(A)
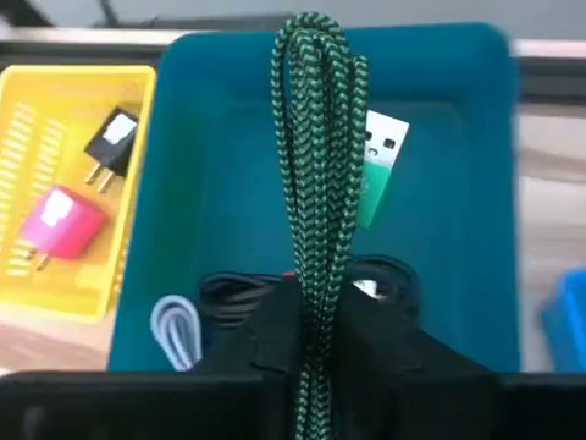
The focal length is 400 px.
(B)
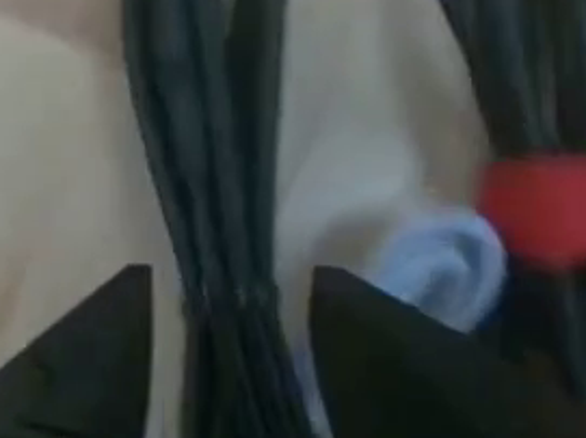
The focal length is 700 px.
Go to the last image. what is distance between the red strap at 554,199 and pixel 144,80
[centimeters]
Close to 7.9cm.
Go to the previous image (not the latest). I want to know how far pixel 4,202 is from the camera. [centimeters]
Close to 25.5cm.
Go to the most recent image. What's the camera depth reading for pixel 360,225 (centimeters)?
It's roughly 15.8cm from the lens.
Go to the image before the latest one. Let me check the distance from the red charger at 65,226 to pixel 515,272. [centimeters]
The distance is about 25.6cm.
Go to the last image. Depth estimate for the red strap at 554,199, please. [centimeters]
Estimated at 13.9cm.
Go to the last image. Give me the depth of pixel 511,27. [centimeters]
Close to 13.7cm.
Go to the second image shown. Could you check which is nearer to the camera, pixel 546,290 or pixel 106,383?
That would be pixel 106,383.
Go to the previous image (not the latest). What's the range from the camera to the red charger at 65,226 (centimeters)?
I'd estimate 25.1cm.
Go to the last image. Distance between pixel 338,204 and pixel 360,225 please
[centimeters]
0.7cm
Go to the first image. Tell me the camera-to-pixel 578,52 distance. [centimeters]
It's roughly 25.0cm from the lens.
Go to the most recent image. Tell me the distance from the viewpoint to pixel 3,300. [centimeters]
It's roughly 14.3cm from the lens.
